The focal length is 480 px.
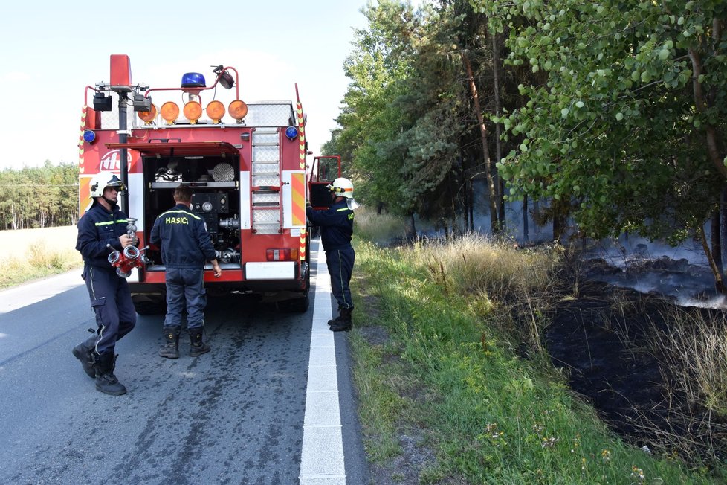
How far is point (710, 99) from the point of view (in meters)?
4.07

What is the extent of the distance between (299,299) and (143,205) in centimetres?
245

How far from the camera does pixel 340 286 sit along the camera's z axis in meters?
6.24

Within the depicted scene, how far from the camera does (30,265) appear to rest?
12867 mm

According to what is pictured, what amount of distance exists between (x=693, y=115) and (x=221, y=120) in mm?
4980

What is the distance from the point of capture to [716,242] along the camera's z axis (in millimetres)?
6523

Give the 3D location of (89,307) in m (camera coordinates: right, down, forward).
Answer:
(-4.44, 1.05, 7.80)

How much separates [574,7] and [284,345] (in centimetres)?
444

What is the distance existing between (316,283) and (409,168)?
545cm

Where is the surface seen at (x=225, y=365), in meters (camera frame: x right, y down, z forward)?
(-1.44, 1.28, 5.02)

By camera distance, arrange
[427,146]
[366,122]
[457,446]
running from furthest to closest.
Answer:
[366,122] → [427,146] → [457,446]

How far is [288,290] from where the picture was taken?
620 cm

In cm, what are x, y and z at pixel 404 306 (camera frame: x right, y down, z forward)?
(56, 89, 670)

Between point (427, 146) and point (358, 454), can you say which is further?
point (427, 146)

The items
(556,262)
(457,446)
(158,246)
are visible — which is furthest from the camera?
(556,262)

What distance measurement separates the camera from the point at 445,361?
4.39m

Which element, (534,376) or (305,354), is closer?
(534,376)

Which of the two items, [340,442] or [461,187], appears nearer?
[340,442]

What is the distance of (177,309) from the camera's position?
17.3 ft

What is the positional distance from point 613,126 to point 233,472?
13.3 feet

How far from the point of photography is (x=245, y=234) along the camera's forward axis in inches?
233

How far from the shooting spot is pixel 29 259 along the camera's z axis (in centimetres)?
1343

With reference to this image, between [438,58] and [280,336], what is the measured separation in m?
9.14
